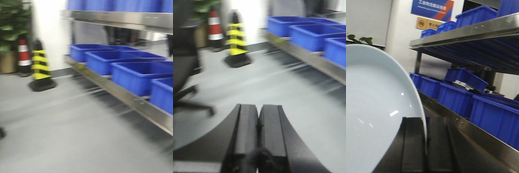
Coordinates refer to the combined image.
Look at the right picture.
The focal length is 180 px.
what is distance of the plain white round glossy plate at (356, 108) to the camera
[cm]
Around 17.6 cm
Point (468, 93) — depth in cm?
Around 121.0 cm
So how far away from us is point (379, 135) in this picture in cm?
Around 17.0 cm
How distant is point (375, 147) from point (368, 123) in cm?
Around 2.3 cm
Looking at this photo, what's the depth of point (375, 96) in cm?
Around 17.6 cm
Can you estimate how far the plain white round glossy plate at (356, 108) is from point (347, 153) in cm?
Around 4.2 cm
In three-dimensional space, how far apart are point (375, 96) and point (379, 135) in cm?
Around 3.8 cm
